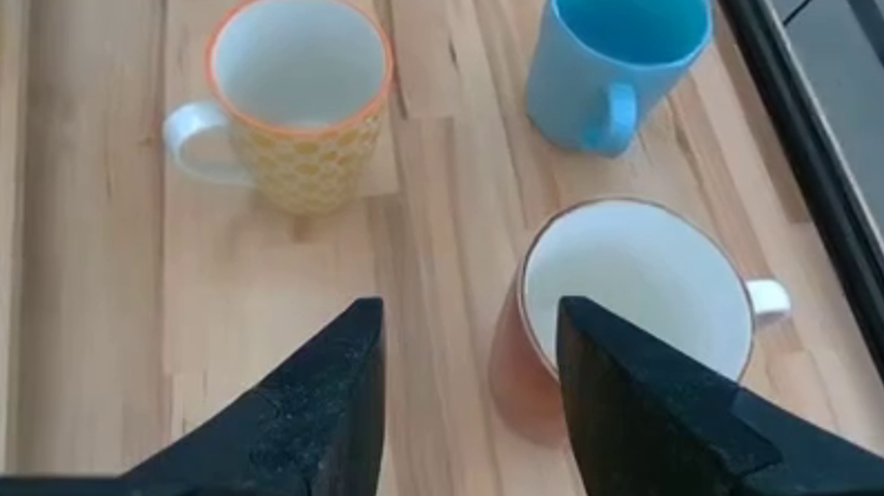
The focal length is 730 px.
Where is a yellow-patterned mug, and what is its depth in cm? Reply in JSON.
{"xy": [299, 50], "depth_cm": 37.1}
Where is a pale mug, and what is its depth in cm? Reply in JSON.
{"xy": [622, 254], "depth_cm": 29.4}
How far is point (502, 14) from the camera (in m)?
0.502
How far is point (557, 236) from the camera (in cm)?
29.4
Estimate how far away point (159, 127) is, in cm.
43.5
